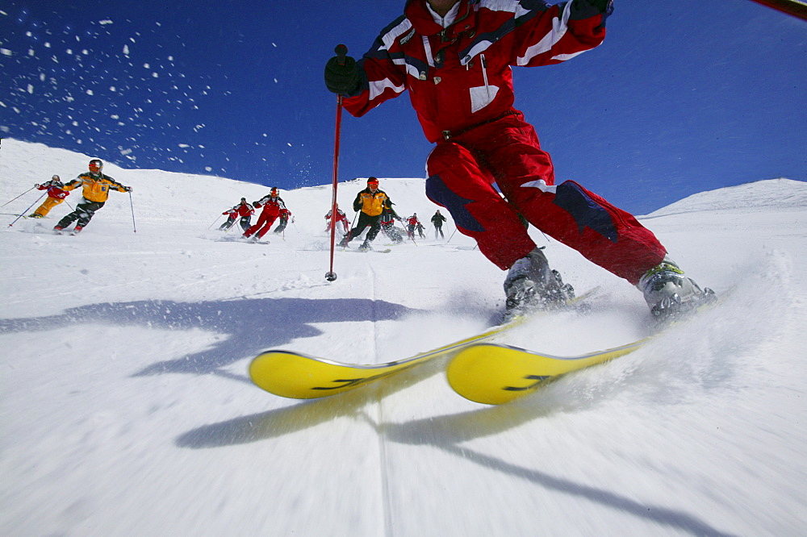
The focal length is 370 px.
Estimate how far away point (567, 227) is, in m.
1.643
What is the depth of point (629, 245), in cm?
151.8
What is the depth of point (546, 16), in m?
1.777
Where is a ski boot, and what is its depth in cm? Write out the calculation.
Position in the image: (672, 292)
Opposite edges: (639, 280), (712, 301)
Size in pixels = sqrt((712 - 639)**2 + (301 - 280)**2) = 76 px
Actual size ~ 28.9 cm
Distance from the camera = focal length * actual size / size in pixels = 370 * 28.9 / 76 = 140.7 cm
